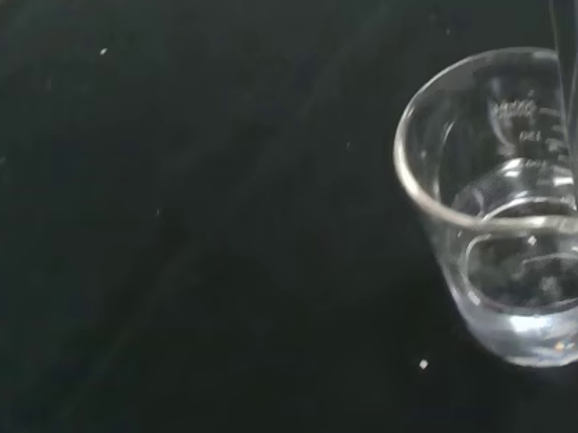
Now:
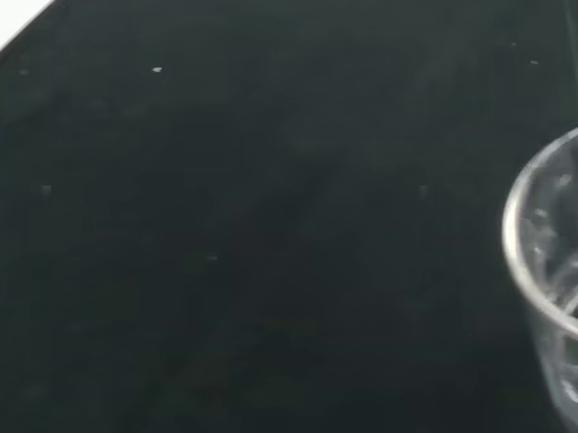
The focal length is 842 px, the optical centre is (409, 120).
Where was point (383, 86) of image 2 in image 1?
[315, 57]
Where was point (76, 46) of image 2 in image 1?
[29, 34]
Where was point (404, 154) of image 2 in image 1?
[333, 115]
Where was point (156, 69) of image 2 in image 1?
[104, 51]
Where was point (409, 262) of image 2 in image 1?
[337, 208]
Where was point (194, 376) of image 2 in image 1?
[141, 318]
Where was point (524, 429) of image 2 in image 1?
[435, 341]
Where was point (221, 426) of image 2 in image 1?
[166, 358]
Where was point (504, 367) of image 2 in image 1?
[418, 291]
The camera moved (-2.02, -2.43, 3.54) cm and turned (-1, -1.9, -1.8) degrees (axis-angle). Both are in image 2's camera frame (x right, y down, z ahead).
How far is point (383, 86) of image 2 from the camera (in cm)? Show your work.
Same point in image 1: (315, 57)
Lens distortion: small
With the camera's turn undone = (315, 57) rotated by (1, 1.9, 1.8) degrees = (345, 40)
Parallax in y = 40 - 86 = -46 px
Pixels from centre = 40 - 120 = -80 px
Depth = (focal length * move down - pixels from centre * move ahead) / parallax = (842 * (-2.43) - (-80) * 3.54) / (-46) = (-2046.06 - (-283.2)) / (-46) = -1762.86 / (-46) = 38.3 cm
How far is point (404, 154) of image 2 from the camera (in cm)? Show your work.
Same point in image 1: (333, 115)
Lens distortion: small
With the camera's turn undone = (333, 115) rotated by (1, 1.9, 1.8) degrees = (361, 98)
Parallax in y = 98 - 154 = -56 px
Pixels from centre = 98 - 120 = -22 px
Depth = (focal length * move down - pixels from centre * move ahead) / parallax = (842 * (-2.43) - (-22) * 3.54) / (-56) = (-2046.06 - (-77.88)) / (-56) = -1968.18 / (-56) = 35.1 cm
